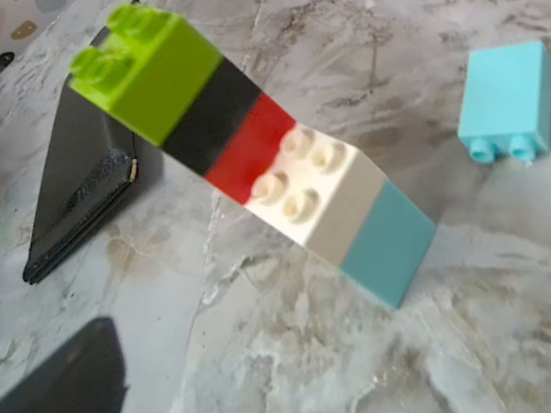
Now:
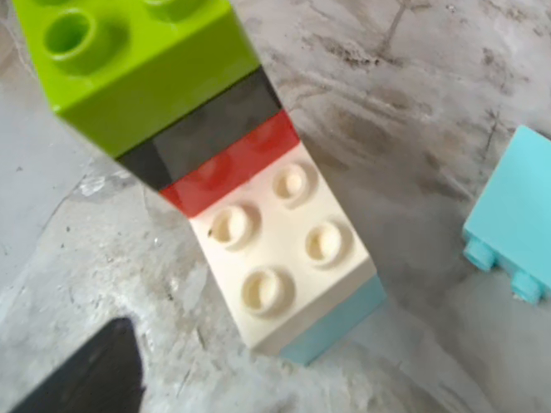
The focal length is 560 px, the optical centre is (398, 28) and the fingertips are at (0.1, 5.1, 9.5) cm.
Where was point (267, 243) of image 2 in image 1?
[293, 184]
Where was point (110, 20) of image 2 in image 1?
[126, 60]
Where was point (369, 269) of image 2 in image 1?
[393, 185]
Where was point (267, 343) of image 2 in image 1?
[318, 241]
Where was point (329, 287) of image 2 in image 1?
[340, 182]
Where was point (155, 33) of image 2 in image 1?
[149, 48]
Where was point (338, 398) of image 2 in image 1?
[429, 313]
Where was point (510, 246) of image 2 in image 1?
[495, 125]
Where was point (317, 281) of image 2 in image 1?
[329, 182]
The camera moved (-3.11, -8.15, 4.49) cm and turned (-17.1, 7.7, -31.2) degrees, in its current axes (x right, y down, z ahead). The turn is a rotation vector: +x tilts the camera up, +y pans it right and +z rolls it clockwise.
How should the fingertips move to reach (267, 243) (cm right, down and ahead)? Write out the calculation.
Match in image 1: (293, 184)
Lens distortion: small
With the camera's turn undone = (293, 184) rotated by (17.1, -7.7, 31.2) degrees = (196, -75)
Disparity in y = -75 - 243 = -318 px
Pixels from centre = -75 - 28 = -103 px
Depth = (focal length * move down - pixels from centre * move ahead) / disparity = (560 * (-8.15) - (-103) * 4.49) / (-318) = (-4564 - (-462.47)) / (-318) = -4101.53 / (-318) = 12.9 cm
Right of the camera: about -3.0 cm
Down from the camera: about 4.6 cm
Offset = (right, down, depth) - fingertips = (-3.0, 4.6, 12.9) - (0.1, 5.1, 9.5) = (-3.1, -0.5, 3.4) cm
Between the fingers? no
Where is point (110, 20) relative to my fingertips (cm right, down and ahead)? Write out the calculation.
Match in image 1: (126, 60)
Lens distortion: small
With the camera's turn undone = (126, 60) rotated by (17.1, -7.7, 31.2) degrees = (81, -300)
Disparity in y = -300 - 20 = -320 px
Pixels from centre = -300 - 28 = -328 px
Depth = (focal length * move down - pixels from centre * move ahead) / disparity = (560 * (-8.15) - (-328) * 4.49) / (-320) = (-4564 - (-1472.72)) / (-320) = -3091.28 / (-320) = 9.7 cm
Right of the camera = (x - centre x) * depth / focal length = (110 - 398) * 9.7 / 560 = -5.0 cm
Down from the camera = (y - centre y) * depth / focal length = (20 - 28) * 9.7 / 560 = -0.1 cm
Offset = (right, down, depth) - fingertips = (-5.0, -0.1, 9.7) - (0.1, 5.1, 9.5) = (-5.1, -5.2, 0.2) cm
Between the fingers? no
